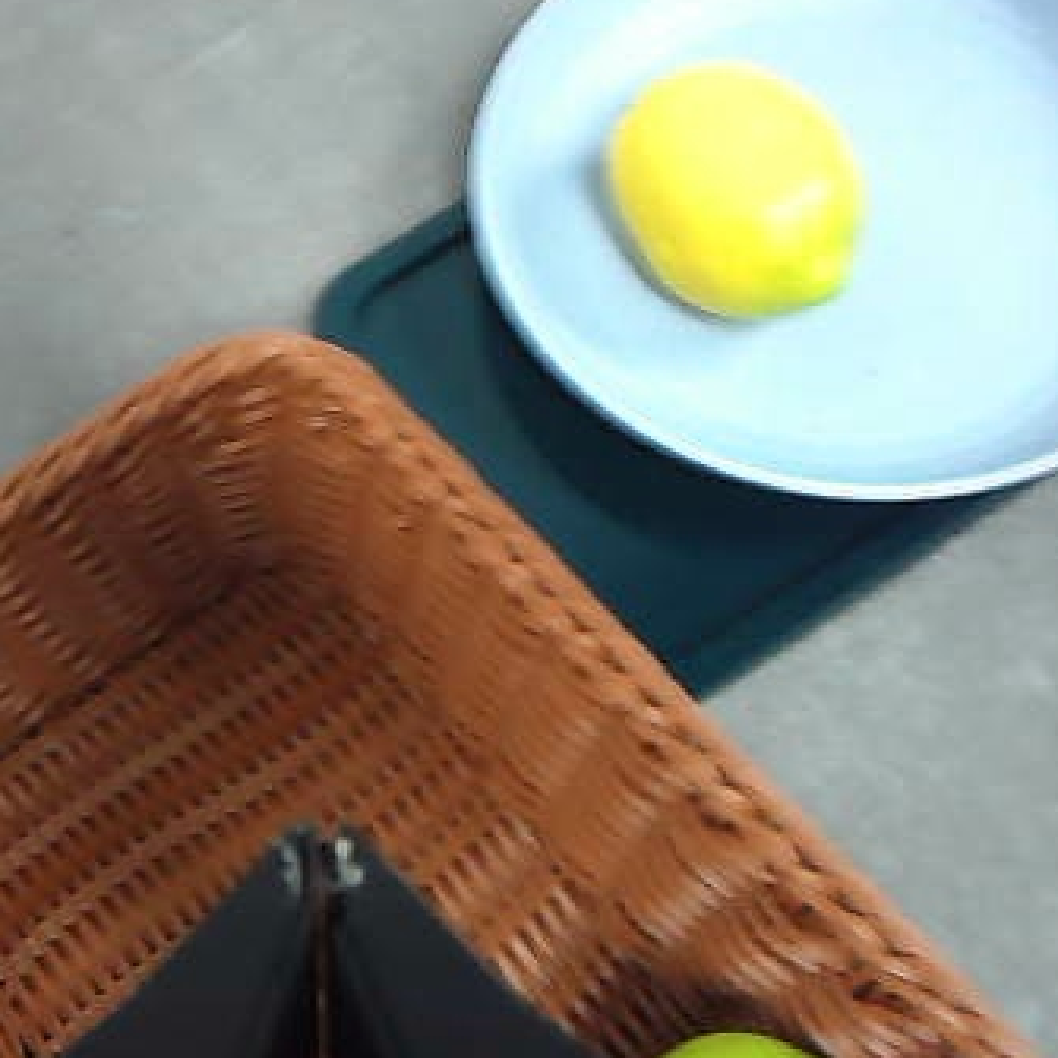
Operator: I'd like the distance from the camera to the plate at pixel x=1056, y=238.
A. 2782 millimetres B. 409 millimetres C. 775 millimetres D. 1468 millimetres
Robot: B
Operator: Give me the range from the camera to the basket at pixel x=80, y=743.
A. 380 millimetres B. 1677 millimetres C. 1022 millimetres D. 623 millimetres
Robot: A
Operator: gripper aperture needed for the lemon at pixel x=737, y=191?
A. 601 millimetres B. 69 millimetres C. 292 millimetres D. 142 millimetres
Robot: B
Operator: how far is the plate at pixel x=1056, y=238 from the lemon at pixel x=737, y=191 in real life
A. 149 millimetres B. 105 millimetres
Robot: B
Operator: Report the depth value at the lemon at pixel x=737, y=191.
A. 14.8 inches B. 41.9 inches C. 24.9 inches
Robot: A
